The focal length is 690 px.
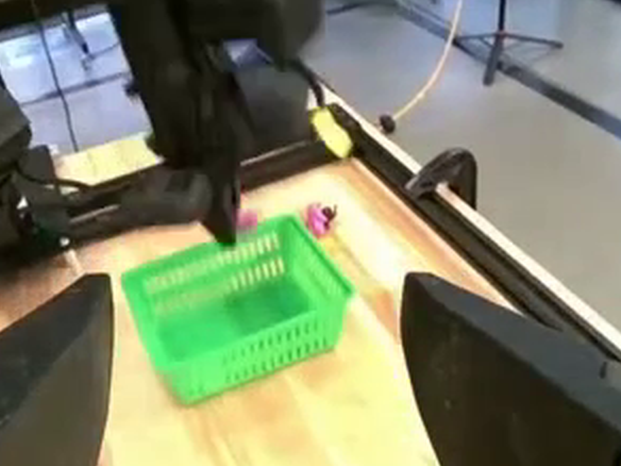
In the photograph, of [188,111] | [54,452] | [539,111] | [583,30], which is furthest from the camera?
[583,30]

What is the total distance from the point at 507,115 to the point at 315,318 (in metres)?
2.047

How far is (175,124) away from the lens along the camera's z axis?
1.439ft

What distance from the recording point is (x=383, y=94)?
2562 millimetres

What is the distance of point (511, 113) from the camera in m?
2.400

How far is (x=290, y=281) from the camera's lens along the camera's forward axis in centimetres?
59.9

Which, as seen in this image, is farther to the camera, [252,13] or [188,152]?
[188,152]

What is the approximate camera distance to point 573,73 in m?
2.580

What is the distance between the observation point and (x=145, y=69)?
41.5 cm

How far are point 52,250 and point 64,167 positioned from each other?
167 millimetres

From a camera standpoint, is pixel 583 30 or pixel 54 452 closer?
pixel 54 452

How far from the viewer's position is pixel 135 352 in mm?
545

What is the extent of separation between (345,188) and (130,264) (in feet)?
0.734

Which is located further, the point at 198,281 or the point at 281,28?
the point at 198,281

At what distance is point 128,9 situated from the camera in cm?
39.1

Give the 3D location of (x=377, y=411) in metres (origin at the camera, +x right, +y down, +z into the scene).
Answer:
(0.043, 0.121, 0.490)

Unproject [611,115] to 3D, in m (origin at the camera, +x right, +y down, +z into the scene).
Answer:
(0.947, -0.380, 2.347)

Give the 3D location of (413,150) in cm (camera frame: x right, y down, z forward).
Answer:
(32.2, -27.1, 229.1)

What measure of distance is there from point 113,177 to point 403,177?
0.971ft

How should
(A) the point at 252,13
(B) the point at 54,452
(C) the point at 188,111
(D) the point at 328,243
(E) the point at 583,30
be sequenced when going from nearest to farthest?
(B) the point at 54,452, (A) the point at 252,13, (C) the point at 188,111, (D) the point at 328,243, (E) the point at 583,30

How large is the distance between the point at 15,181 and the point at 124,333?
0.186 meters

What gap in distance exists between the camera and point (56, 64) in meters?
2.982

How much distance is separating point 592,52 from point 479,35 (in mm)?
417
